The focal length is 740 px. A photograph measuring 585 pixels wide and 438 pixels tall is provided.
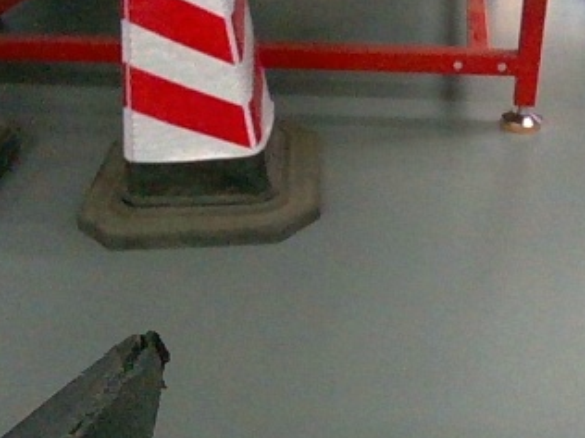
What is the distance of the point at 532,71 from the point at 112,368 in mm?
1360

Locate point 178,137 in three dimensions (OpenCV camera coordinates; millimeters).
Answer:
(-167, -123, 1135)

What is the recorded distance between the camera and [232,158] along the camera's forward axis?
3.767ft

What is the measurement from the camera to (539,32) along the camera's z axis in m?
1.29

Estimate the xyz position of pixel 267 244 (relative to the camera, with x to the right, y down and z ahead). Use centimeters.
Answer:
(-3.5, 3.8, 113.7)

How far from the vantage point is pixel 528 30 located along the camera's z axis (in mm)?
1287

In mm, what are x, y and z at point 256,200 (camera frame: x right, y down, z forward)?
(-53, -30, 1174)

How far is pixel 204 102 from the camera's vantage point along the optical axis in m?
1.11

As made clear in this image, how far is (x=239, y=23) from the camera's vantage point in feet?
3.67

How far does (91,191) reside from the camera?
1.24m

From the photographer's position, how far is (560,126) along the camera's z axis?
1.41 meters

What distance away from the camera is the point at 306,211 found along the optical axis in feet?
3.79

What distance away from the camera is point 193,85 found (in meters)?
1.10

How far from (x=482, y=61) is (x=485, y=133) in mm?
142

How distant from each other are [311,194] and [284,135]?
7.60 inches
